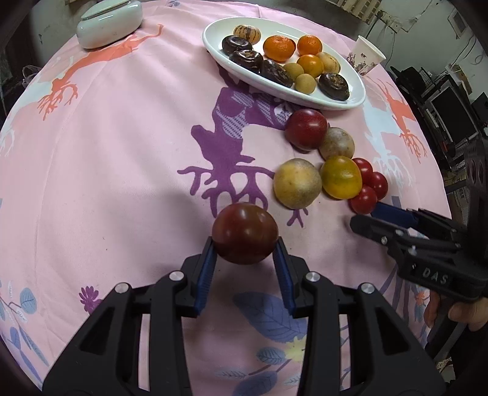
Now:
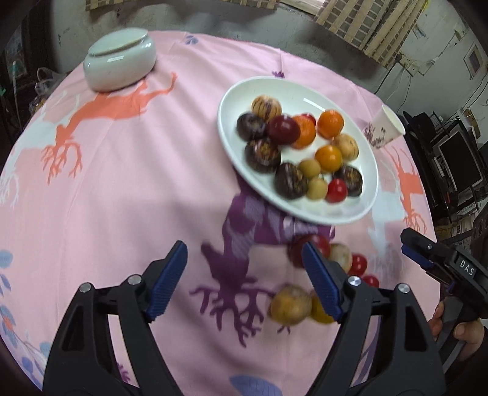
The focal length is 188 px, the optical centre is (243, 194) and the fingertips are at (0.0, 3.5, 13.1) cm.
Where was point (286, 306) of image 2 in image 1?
[291, 174]
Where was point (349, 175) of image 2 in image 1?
[333, 78]
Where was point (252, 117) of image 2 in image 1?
[235, 37]
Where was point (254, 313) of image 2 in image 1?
[255, 196]
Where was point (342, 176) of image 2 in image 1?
[326, 79]
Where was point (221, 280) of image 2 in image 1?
[214, 160]
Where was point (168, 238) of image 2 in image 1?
[158, 126]
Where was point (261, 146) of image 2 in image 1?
[244, 52]
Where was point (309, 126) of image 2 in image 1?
[287, 41]
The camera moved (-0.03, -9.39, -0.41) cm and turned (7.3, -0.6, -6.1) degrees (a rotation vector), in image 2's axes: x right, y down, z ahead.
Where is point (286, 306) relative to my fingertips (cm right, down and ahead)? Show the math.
Same point in image 1: (291, 174)
Lens distortion: too large to triangulate
Depth by eye ≈ 14.5 cm
Right of the camera ≈ 3.8 cm
Down from the camera ≈ 10.2 cm
Offset = (right, down, depth) - fingertips = (3.8, 10.2, 14.5) - (0.0, 3.5, 13.1) = (3.8, 6.7, 1.4) cm
Would closing now pinch that exact spot? no
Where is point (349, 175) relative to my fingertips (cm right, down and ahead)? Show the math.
Same point in image 1: (333, 78)
Lens distortion: too large to triangulate
Depth by eye ≈ 22.0 cm
Right of the camera ≈ 14.1 cm
Down from the camera ≈ -2.5 cm
Offset = (right, down, depth) - fingertips = (14.1, -2.5, 22.0) - (0.0, 3.5, 13.1) = (14.1, -6.0, 8.9) cm
Would closing now pinch that exact spot? no
